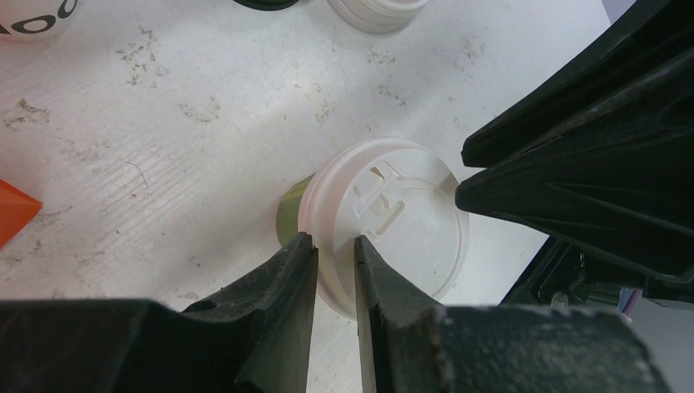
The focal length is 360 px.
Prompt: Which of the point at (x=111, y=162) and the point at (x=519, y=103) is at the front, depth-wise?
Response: The point at (x=519, y=103)

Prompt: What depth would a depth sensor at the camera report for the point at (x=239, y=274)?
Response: About 9.7 inches

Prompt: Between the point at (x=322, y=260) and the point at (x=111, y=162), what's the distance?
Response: About 6.1 inches

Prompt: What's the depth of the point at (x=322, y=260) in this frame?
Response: About 5.9 inches

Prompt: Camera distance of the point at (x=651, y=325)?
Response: About 19.2 inches

